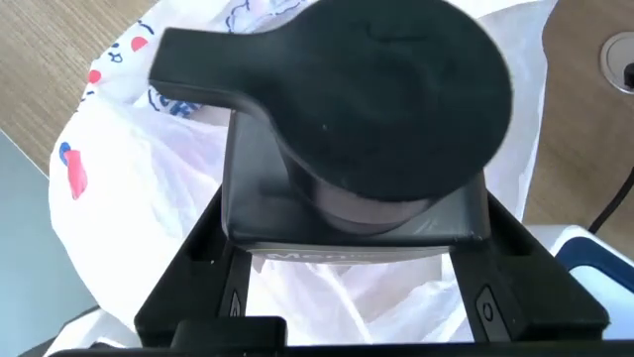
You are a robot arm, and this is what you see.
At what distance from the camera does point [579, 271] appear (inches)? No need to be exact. 7 in
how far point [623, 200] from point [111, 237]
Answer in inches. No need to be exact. 13 in
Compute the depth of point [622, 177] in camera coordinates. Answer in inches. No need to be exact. 10 in
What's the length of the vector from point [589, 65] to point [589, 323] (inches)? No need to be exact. 11 in
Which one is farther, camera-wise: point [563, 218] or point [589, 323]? point [563, 218]
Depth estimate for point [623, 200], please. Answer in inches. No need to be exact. 9 in
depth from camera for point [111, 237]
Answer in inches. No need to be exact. 6 in
